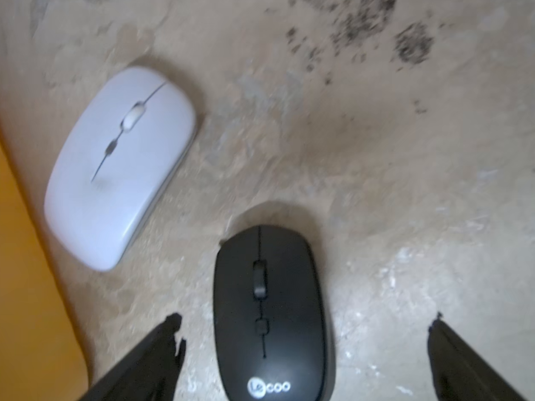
> Moving leftward in the image from the matte white mouse seen at (x=131, y=136), is the gripper heading away from or toward the black mouse seen at (x=275, y=369)?
away from
> Would a sideways shift to the camera's right take the gripper away from or toward the matte white mouse seen at (x=131, y=136)?
away from
